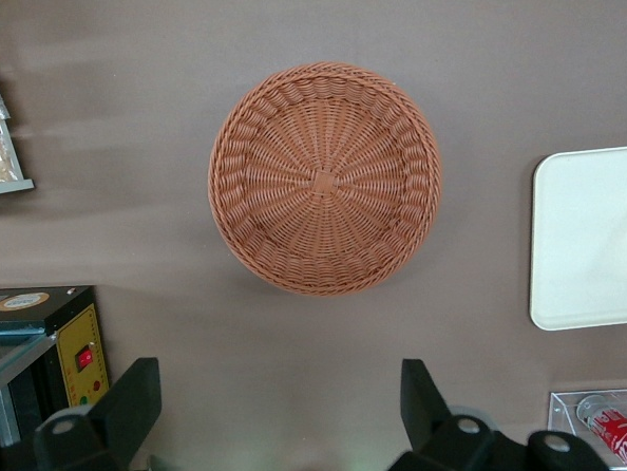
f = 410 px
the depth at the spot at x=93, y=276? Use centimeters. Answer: 59.7 centimeters from the camera.
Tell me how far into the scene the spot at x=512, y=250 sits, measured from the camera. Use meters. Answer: I'd say 0.593 meters.
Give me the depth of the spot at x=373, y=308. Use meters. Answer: Somewhere near 0.613 meters.
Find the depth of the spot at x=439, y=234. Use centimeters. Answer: 58.7 centimeters.
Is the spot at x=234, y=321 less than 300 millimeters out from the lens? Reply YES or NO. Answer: NO.
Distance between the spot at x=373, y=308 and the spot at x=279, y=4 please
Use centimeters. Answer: I'd say 43.4 centimeters.
